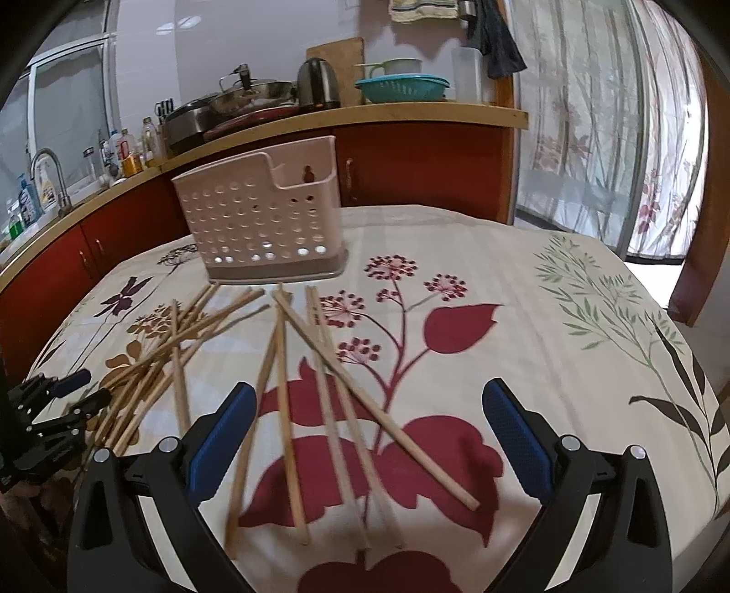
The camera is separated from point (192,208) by 10.1 in.
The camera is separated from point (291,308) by 10.0 in.
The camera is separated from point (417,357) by 8.0 in.
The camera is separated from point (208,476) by 2.5 in.
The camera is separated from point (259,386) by 7.5 in.
